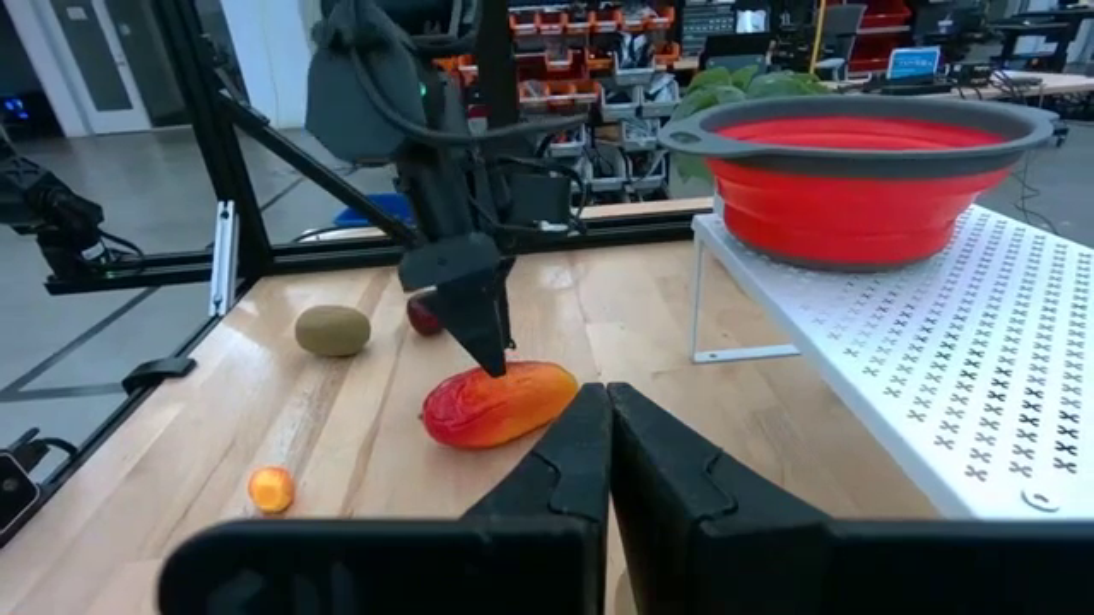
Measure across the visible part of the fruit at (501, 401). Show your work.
Real size ≈ 11.8 cm
Edges: (426, 427), (573, 378)
Size in pixels = sqrt((573 - 426)^2 + (427 - 378)^2) = 155 px
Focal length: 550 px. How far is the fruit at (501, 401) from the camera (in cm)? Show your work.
Distance from the camera = focal length * real size / size in pixels = 550 * 11.8 / 155 = 41.9 cm
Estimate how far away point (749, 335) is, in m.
0.537
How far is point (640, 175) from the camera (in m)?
2.408
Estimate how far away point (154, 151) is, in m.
5.188
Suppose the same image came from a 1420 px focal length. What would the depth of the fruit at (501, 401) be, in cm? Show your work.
Distance from the camera = focal length * real size / size in pixels = 1420 * 11.8 / 155 = 108.1 cm
